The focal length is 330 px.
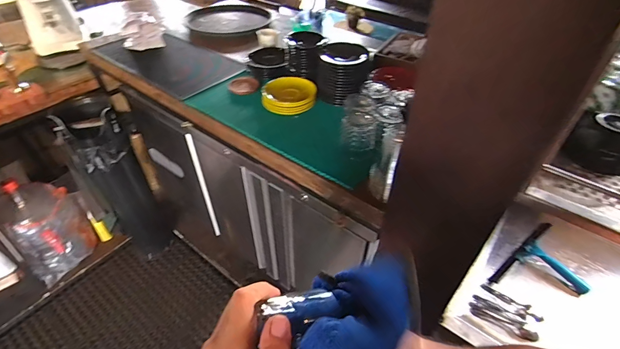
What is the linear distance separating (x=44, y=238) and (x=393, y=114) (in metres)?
1.64

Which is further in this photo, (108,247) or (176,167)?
(108,247)

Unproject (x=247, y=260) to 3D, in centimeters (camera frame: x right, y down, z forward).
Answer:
(-31.2, 43.2, 165.9)

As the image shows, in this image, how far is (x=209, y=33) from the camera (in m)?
1.38

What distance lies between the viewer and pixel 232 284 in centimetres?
165.1

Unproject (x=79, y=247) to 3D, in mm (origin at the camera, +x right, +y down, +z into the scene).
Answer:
(-1171, 373, 1685)

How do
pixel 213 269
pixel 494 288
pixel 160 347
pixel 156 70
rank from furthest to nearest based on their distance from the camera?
pixel 213 269 → pixel 160 347 → pixel 156 70 → pixel 494 288

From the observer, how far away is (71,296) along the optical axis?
158.9 centimetres

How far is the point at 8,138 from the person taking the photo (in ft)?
5.46

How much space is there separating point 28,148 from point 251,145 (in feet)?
5.84

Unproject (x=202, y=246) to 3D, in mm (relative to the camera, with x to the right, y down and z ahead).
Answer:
(-567, 378, 1743)

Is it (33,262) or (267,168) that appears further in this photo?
(33,262)

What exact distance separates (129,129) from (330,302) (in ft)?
5.83

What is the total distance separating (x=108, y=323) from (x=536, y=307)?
166.5 centimetres

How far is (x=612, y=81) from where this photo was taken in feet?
1.77

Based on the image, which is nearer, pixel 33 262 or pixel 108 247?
pixel 33 262

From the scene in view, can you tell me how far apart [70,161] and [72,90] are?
0.948 feet

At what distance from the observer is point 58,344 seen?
4.753 ft

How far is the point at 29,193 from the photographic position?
4.977 ft

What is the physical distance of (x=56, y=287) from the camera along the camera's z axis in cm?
160.2

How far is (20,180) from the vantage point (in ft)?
5.16

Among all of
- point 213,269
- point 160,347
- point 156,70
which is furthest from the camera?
point 213,269

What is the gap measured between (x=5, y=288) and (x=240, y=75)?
1.45 m
